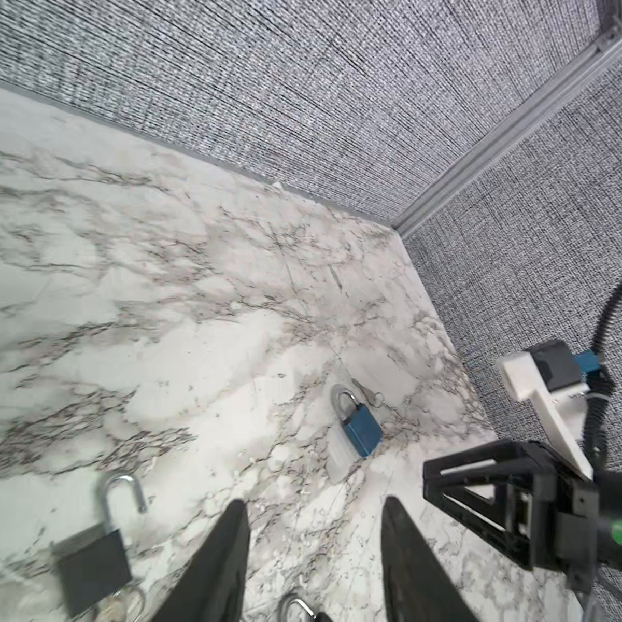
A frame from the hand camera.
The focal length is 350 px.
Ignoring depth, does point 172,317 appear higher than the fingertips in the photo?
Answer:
Yes.
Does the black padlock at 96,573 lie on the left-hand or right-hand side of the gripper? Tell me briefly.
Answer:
Left, that's it.
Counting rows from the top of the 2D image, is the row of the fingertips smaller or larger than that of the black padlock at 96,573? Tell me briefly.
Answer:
The row number is smaller for the fingertips.
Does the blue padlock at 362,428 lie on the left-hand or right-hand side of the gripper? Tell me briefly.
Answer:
Right, that's it.
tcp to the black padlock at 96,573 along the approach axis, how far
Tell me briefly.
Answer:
About 5.5 centimetres along the axis.
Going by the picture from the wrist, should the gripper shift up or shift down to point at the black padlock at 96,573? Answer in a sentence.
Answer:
It has to go down to point at the black padlock at 96,573.
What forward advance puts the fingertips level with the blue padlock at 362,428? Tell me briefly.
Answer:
That'd be 23.2 centimetres.
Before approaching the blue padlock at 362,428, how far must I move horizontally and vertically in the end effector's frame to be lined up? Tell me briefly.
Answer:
It's 5.8 centimetres right and 18.7 centimetres down.
